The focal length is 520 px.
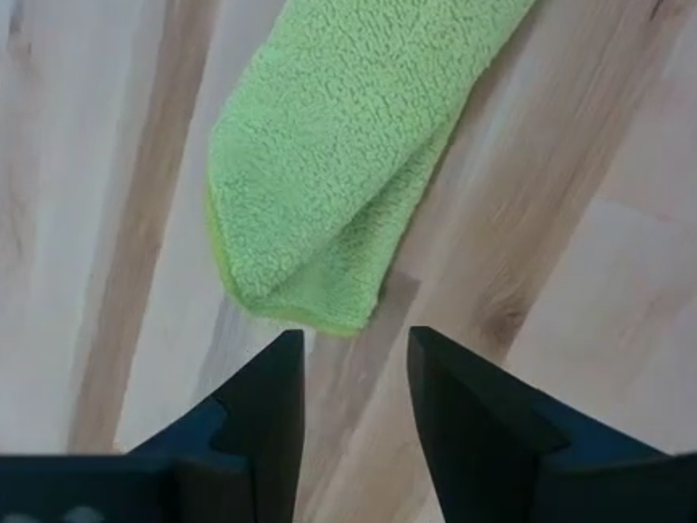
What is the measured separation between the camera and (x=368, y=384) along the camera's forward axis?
246mm

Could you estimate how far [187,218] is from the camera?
0.261m

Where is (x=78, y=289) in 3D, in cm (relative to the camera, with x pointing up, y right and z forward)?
(-1.7, -16.1, 29.8)

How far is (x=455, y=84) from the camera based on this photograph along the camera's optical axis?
186 millimetres

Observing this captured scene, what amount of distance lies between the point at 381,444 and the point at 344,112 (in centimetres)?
15.6

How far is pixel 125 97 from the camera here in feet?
0.846

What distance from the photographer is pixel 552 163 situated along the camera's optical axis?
201 millimetres

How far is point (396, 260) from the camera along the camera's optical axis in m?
0.229

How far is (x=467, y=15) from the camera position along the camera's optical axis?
0.582 feet

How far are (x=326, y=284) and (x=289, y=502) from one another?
13.3 centimetres

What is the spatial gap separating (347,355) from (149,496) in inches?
8.43

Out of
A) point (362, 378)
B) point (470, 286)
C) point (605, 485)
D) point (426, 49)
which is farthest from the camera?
point (362, 378)

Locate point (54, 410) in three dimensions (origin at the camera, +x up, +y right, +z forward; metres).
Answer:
(-0.099, -0.195, 0.328)

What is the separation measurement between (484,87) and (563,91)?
2.8 cm

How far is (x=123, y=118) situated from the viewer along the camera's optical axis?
0.261 meters

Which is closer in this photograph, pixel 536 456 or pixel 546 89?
pixel 536 456

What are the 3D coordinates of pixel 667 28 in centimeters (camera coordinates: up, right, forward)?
(7.7, 10.5, 18.0)

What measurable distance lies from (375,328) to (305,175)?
86mm

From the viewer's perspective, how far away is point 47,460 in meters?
0.034

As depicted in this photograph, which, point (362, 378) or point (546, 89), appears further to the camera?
point (362, 378)

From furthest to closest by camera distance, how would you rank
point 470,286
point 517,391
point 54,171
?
point 54,171 > point 470,286 > point 517,391
